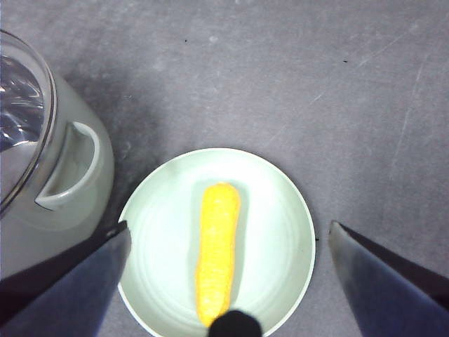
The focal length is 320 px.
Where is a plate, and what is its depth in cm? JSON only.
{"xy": [280, 211], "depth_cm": 33.9}
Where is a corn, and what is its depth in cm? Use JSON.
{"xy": [218, 246], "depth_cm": 29.8}
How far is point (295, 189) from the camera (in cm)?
32.7
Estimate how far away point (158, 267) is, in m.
0.327
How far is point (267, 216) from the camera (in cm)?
34.1
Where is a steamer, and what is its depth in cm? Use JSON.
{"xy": [71, 197], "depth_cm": 24.4}
